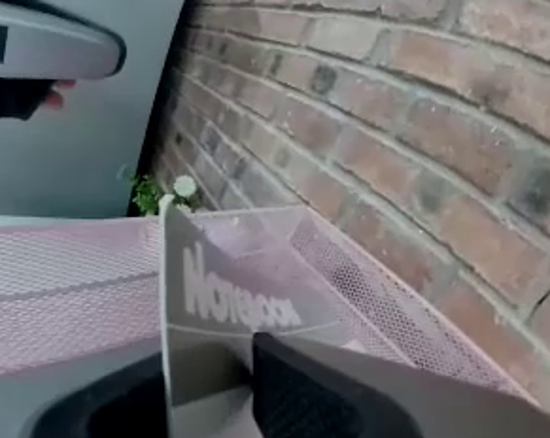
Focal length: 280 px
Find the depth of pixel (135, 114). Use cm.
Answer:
roughly 60.9 centimetres
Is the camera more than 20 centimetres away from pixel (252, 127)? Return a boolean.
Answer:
true
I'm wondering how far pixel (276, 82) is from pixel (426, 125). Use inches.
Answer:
roughly 9.2 inches
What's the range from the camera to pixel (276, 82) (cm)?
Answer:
roughly 39.7 centimetres
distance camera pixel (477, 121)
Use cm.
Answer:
roughly 21.5 centimetres
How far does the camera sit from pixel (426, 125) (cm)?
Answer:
roughly 24.9 centimetres
